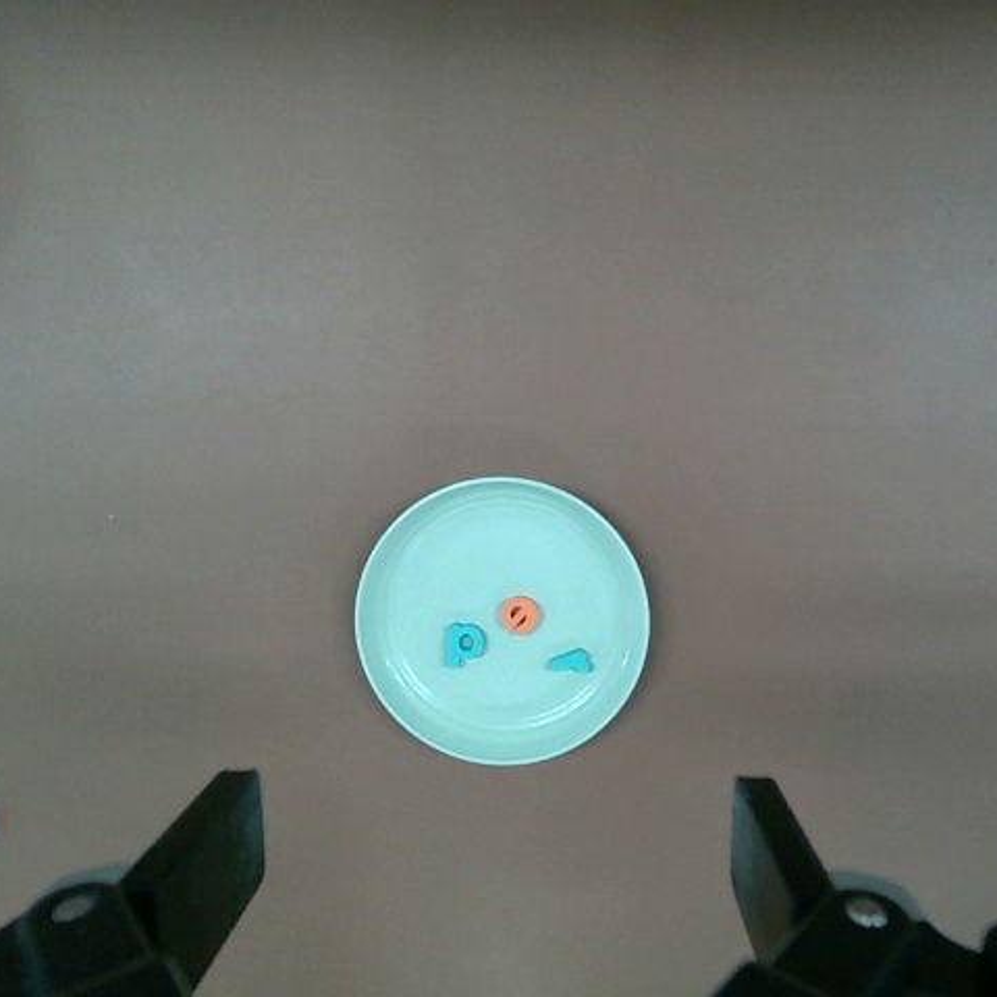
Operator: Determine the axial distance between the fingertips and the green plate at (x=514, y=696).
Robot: 38.9 centimetres.
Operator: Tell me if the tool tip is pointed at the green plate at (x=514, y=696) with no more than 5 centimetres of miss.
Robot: No.
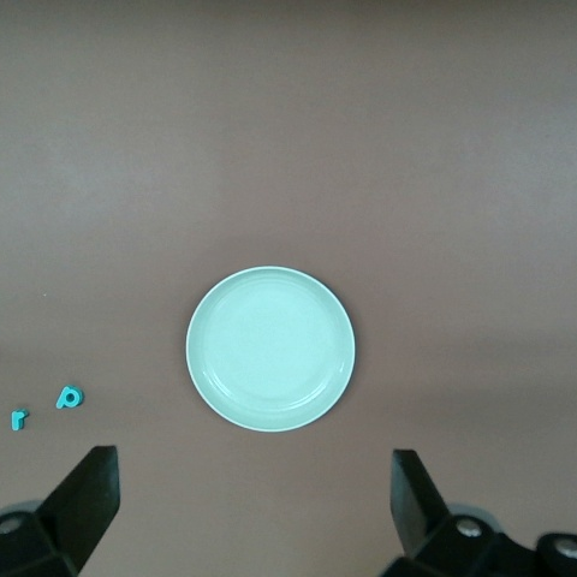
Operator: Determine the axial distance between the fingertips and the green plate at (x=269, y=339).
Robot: 39.6 centimetres.
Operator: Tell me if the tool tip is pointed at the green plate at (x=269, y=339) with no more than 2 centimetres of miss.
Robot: No.
